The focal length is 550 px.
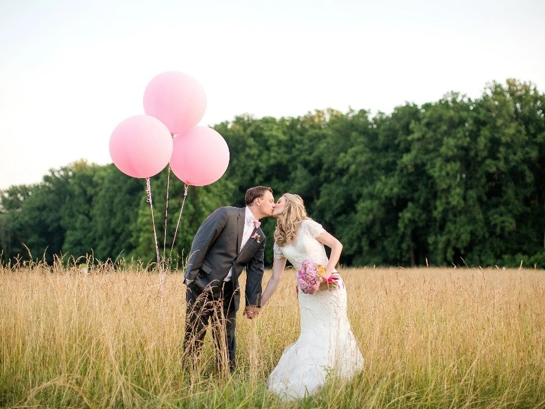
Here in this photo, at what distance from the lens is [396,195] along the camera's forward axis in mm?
28848

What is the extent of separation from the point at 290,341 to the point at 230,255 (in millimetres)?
1775

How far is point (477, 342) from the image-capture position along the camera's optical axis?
5.34 metres

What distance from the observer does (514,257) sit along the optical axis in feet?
86.6

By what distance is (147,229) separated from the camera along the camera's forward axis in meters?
33.0

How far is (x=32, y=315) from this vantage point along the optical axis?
18.8 ft

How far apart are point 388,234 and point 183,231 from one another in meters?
11.8

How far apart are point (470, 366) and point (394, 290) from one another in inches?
79.3

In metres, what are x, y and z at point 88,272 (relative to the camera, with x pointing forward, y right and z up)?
(6.97, -2.31, -0.86)

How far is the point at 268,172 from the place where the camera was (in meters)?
36.4

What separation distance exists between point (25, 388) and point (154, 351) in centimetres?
113

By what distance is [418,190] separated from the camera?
29.5 metres

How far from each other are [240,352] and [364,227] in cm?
2448

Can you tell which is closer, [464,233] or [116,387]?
[116,387]

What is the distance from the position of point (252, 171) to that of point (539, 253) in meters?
17.5

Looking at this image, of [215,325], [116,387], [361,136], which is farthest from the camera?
[361,136]

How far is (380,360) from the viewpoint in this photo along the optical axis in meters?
5.00

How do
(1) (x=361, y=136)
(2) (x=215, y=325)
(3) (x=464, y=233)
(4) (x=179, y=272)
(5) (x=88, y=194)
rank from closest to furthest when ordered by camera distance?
(2) (x=215, y=325), (4) (x=179, y=272), (3) (x=464, y=233), (1) (x=361, y=136), (5) (x=88, y=194)

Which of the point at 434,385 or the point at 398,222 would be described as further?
the point at 398,222

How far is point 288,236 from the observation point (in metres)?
5.47

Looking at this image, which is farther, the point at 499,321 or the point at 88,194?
the point at 88,194

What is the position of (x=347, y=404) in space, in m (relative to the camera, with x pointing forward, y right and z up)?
(4.56, 0.61, -1.64)

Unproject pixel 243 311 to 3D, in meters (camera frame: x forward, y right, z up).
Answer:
(7.72, -0.41, -1.48)
